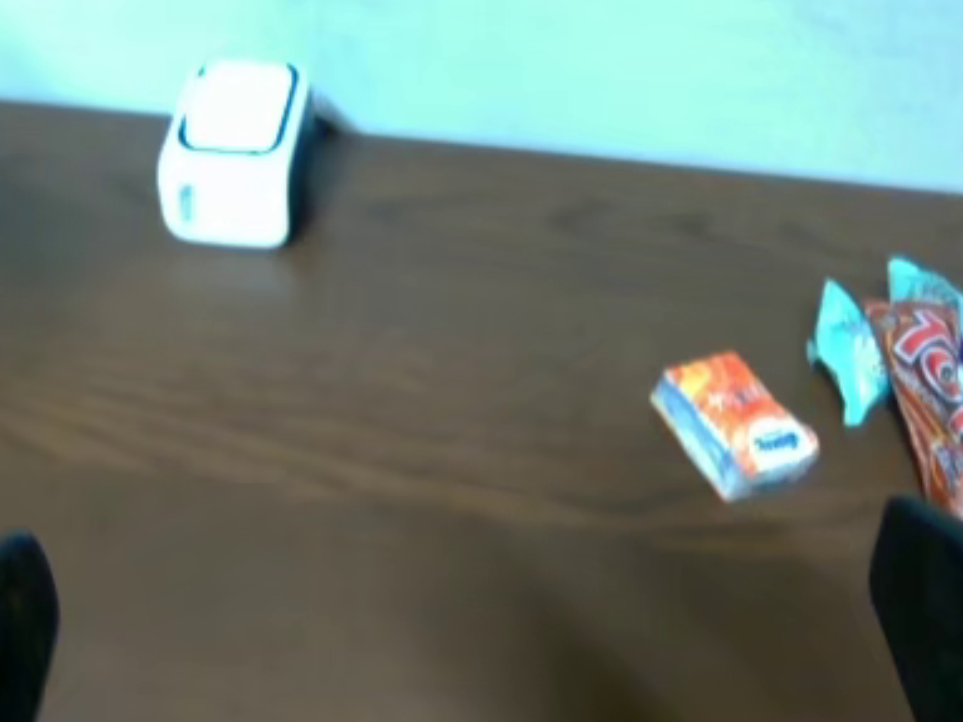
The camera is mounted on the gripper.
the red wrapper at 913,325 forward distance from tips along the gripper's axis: 0.315 metres.
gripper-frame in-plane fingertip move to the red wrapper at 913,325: Right: 0.250 metres, down: 0.126 metres.
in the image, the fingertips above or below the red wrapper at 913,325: Below.
